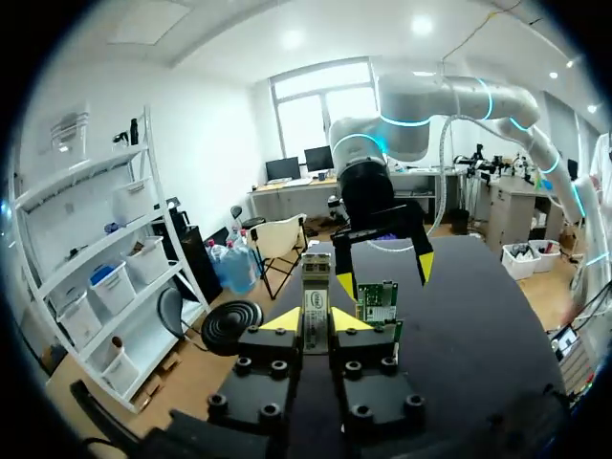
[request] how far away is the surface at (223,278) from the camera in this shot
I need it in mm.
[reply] 1821
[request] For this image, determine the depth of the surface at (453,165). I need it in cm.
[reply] 211.0
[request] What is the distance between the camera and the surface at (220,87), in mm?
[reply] 2054
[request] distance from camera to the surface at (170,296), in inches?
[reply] 25.7
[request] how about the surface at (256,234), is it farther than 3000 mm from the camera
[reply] No
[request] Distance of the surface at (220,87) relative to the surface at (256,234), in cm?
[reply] 235.4
